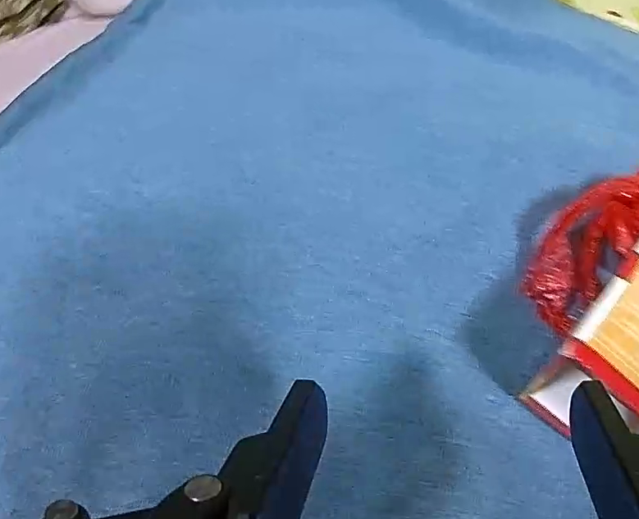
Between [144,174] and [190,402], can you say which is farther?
[144,174]

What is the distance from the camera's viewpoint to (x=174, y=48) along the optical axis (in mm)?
319

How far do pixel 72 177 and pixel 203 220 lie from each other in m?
0.08

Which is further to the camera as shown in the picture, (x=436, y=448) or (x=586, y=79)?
(x=586, y=79)

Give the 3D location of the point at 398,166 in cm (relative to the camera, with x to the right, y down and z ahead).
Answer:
(4.0, -4.9, 25.7)

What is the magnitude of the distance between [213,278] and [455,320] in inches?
3.99

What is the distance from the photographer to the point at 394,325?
198 millimetres

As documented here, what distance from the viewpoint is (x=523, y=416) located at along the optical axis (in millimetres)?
174

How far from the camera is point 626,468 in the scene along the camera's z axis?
7.1cm

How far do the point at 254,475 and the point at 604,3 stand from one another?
711mm

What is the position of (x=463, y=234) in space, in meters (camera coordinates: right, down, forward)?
(0.068, -0.012, 0.230)

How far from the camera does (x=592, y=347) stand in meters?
0.14

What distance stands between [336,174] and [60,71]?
0.21m

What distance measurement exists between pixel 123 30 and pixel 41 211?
0.599 feet

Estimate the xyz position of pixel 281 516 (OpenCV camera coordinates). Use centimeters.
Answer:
(-0.9, 4.5, 8.2)

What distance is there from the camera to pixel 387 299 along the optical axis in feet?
0.67

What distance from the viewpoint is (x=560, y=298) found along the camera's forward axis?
0.20 meters

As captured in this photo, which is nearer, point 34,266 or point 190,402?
point 190,402

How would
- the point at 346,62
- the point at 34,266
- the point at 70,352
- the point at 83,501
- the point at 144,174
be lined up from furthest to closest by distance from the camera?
the point at 346,62 > the point at 144,174 > the point at 34,266 > the point at 70,352 > the point at 83,501

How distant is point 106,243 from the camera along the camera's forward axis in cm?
21.2

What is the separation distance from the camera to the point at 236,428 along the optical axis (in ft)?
0.55

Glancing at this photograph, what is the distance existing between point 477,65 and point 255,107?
16.8 centimetres

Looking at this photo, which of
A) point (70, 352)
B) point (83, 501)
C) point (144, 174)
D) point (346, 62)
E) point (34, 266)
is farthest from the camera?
point (346, 62)
